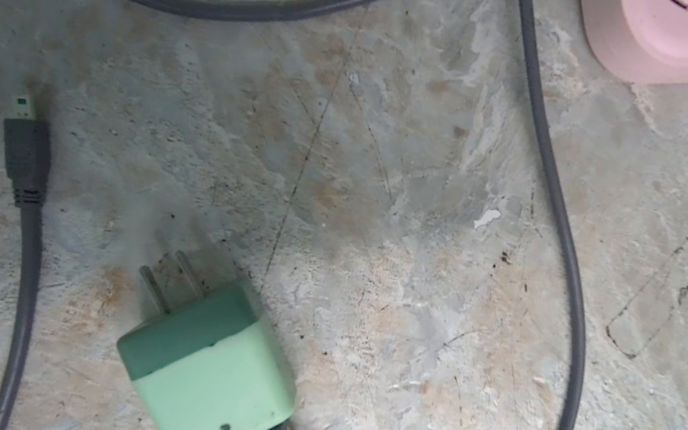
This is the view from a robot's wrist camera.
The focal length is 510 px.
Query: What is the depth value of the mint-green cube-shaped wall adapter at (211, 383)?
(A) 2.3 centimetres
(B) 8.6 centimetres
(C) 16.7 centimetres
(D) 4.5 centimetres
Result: (C) 16.7 centimetres
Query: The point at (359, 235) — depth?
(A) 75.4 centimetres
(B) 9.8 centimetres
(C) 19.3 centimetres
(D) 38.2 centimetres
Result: (C) 19.3 centimetres
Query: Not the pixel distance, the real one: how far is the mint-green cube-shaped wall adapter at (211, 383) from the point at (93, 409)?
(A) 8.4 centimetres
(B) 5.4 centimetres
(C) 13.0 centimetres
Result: (B) 5.4 centimetres
